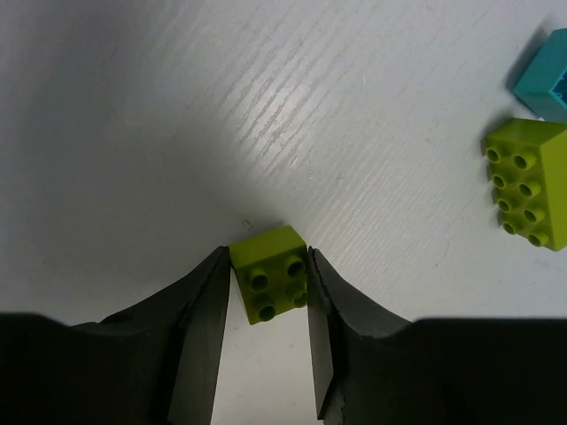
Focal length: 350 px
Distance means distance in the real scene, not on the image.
* **est. distance the spot at pixel (482,30) to the spot at pixel (328,181):** 9.8 centimeters.
* **the spot at pixel (88,197) depth estimate:** 13.8 centimeters.
* **viewer distance to the spot at pixel (328,181):** 16.3 centimeters.
* **the spot at pixel (34,144) distance from lens:** 12.7 centimeters.
* **3D dist the spot at pixel (291,218) to the spot at pixel (400,235):** 6.3 centimeters.
* **depth of the spot at pixel (400,235):** 18.5 centimeters.
